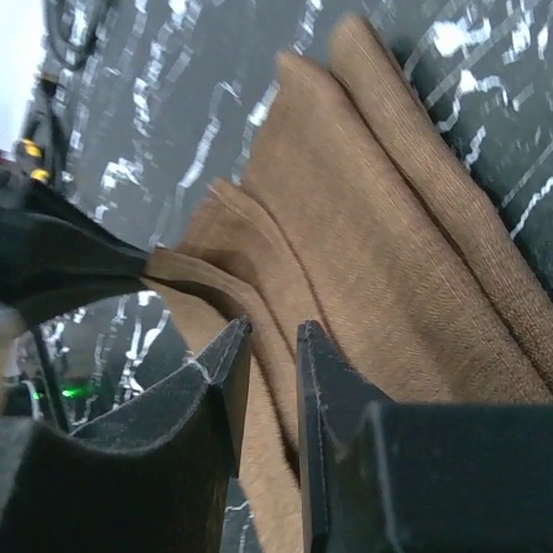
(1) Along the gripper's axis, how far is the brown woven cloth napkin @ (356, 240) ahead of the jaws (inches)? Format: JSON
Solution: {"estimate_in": 2.1}
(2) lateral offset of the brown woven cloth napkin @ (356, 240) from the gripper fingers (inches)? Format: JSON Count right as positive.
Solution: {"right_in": 1.2}
